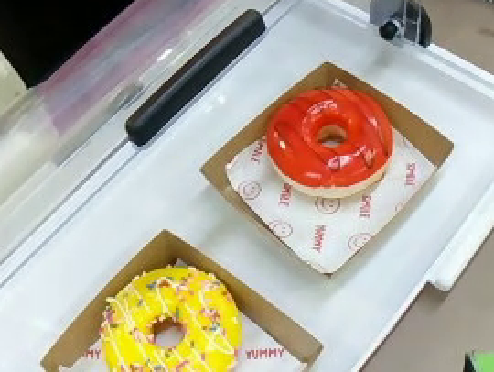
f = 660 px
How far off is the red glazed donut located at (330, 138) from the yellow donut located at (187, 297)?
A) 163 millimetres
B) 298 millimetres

A

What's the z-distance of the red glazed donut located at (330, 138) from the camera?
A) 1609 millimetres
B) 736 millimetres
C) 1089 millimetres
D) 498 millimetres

D

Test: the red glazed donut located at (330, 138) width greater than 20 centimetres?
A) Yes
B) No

B

